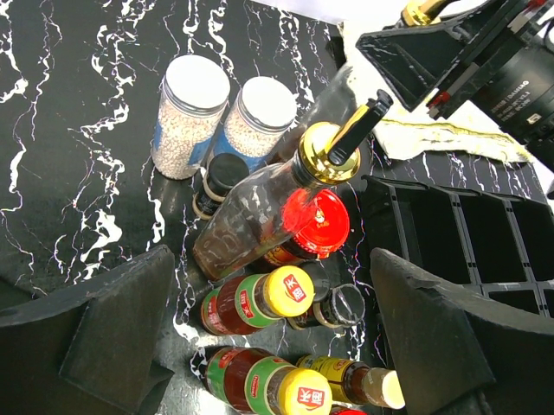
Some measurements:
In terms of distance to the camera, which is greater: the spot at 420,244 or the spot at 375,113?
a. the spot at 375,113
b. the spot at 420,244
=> b
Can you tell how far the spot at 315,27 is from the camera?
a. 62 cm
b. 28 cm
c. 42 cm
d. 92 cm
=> a
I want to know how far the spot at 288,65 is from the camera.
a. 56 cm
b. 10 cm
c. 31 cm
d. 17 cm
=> a
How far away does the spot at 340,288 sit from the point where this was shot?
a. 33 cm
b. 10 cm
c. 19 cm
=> a
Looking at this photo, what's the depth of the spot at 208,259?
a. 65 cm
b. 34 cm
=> b
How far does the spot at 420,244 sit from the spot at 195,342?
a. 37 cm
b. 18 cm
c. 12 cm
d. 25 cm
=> a
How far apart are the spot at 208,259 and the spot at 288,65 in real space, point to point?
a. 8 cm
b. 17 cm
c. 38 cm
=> c
